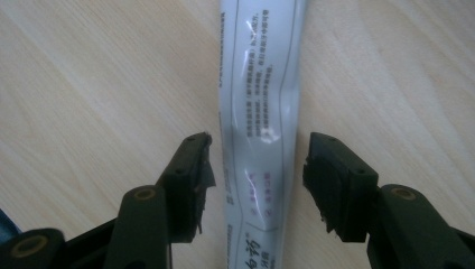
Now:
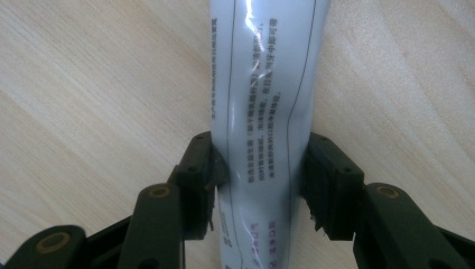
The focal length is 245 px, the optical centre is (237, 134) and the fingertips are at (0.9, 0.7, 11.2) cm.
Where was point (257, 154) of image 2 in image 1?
[254, 114]
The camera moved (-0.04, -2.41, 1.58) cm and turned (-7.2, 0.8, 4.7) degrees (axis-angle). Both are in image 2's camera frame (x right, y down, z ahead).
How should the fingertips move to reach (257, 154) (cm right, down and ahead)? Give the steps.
Same point in image 1: (254, 114)
Lens distortion: small
With the camera's turn undone = (254, 114) rotated by (7.2, -0.8, -4.7) degrees = (248, 81)
Shift in y = 81 - 154 = -73 px
Pixels from centre = 81 - 134 = -53 px
Depth = (focal length × move down - pixels from centre × move ahead) / shift = (245 × (-2.41) - (-53) × 1.58) / (-73) = (-590.45 - (-83.74)) / (-73) = -506.71 / (-73) = 6.9 cm
Right of the camera = (x - centre x) × depth / focal length = (257 - 237) × 6.9 / 245 = 0.6 cm
Down from the camera = (y - centre y) × depth / focal length = (154 - 134) × 6.9 / 245 = 0.6 cm
Offset = (right, down, depth) - fingertips = (0.6, 0.6, 6.9) - (0.9, 0.7, 11.2) = (-0.3, -0.1, -4.3) cm
Between the fingers? maybe
